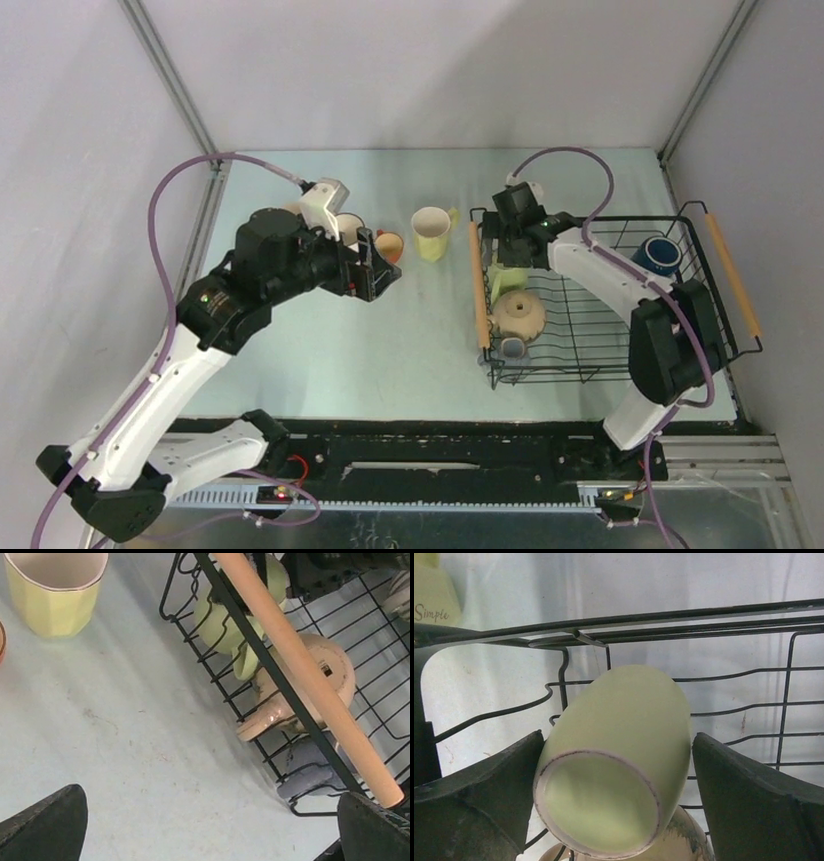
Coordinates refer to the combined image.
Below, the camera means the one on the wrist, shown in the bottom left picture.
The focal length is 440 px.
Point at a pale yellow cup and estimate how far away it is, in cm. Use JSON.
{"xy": [54, 564], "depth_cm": 41.3}
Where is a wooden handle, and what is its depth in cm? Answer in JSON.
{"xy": [295, 651], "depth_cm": 31.3}
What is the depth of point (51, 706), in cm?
43.5
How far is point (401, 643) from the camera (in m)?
0.616
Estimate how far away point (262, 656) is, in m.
0.360
